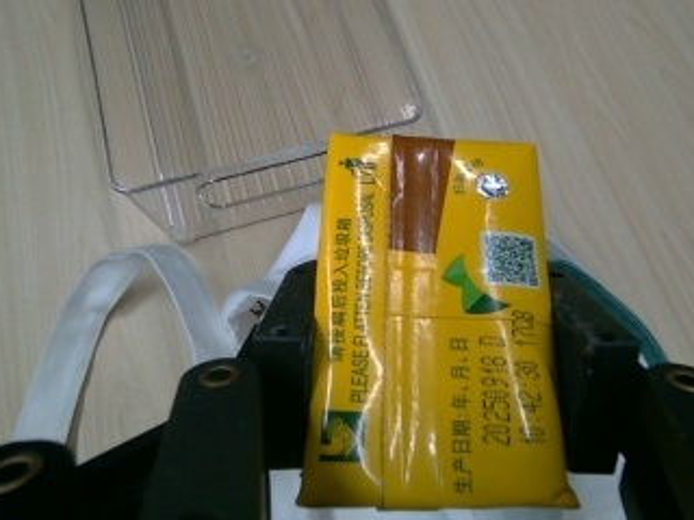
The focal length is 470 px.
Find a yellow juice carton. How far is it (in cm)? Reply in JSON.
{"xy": [437, 434], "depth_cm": 7.1}
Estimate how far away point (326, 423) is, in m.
0.073
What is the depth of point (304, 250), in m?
0.261
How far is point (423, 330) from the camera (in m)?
0.076
